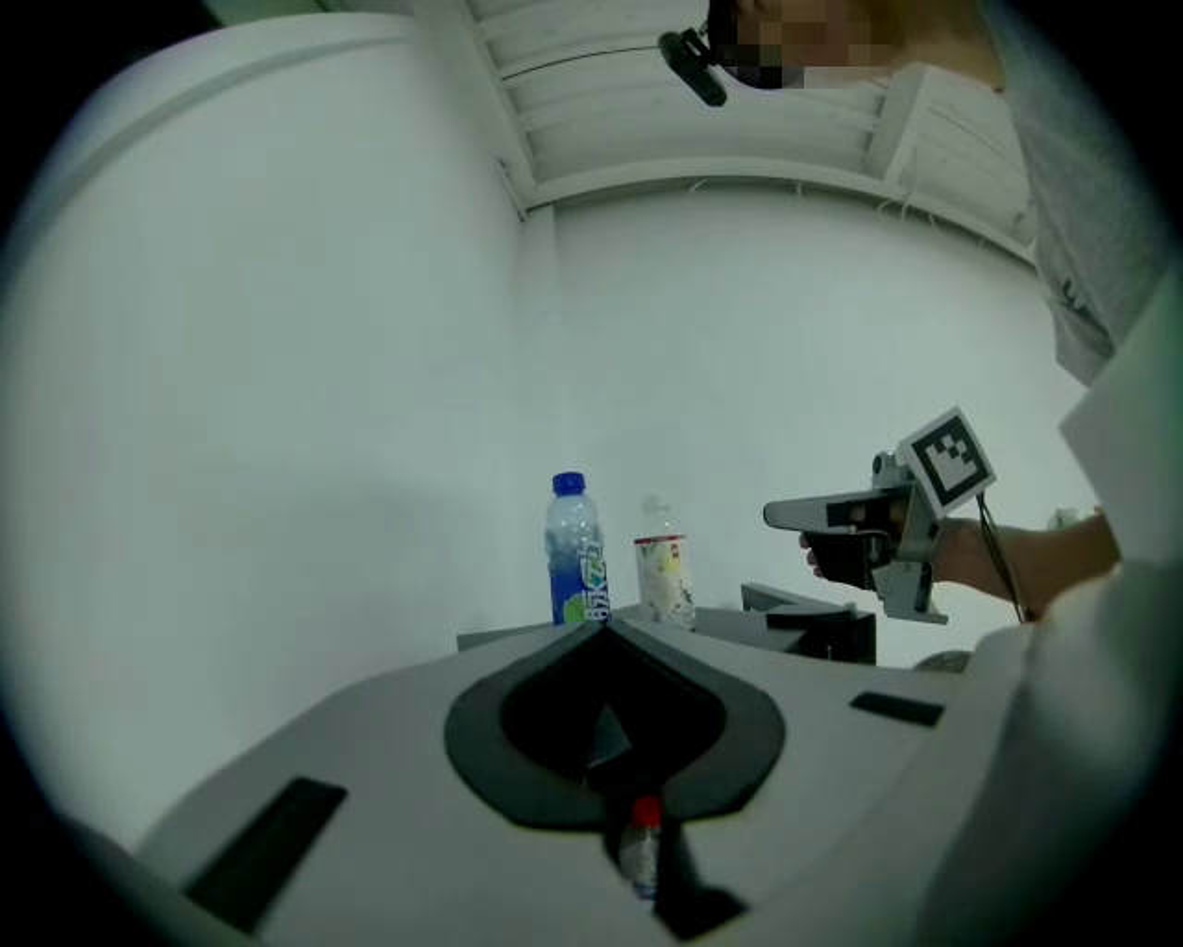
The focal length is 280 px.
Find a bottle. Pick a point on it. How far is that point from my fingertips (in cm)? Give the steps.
Where the fingertips would meet: at (612, 603), depth ≈ 11.0 cm
Bottle: at (573, 524), depth ≈ 30.0 cm
Forward = object depth - fingertip depth = 30.0 - 11.0 = 19.0 cm
Right of the fingertips ≈ -3.0 cm
Down from the fingertips ≈ 0.0 cm
Distance = sqrt(forward^2 + right^2 + down^2) = sqrt(19.0^2 + (-3.0)^2 + 0.0^2) = 19.2 cm
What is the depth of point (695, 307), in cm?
83.5
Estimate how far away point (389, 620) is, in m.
0.305
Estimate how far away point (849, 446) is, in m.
0.662
